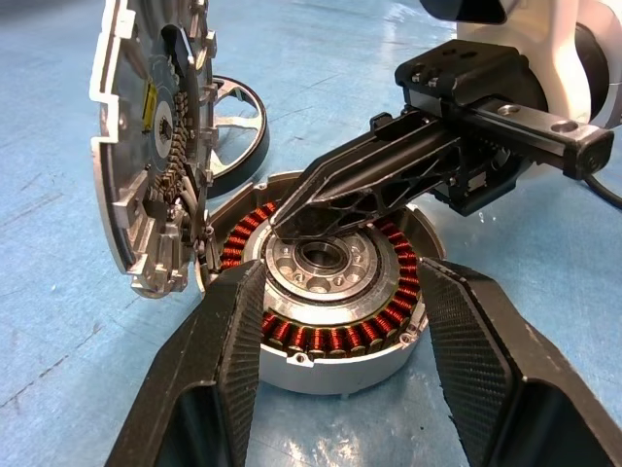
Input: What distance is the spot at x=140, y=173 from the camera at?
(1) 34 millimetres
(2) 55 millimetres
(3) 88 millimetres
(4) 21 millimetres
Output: 3
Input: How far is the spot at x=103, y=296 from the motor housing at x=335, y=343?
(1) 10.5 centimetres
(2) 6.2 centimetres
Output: 1
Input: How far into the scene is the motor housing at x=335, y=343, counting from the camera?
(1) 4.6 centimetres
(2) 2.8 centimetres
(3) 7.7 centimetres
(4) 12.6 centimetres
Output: 4
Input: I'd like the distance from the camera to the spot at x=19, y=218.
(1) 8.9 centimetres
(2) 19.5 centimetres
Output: 2
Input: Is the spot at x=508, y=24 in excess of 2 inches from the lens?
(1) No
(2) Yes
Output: 2
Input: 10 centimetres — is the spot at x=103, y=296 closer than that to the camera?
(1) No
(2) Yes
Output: 1
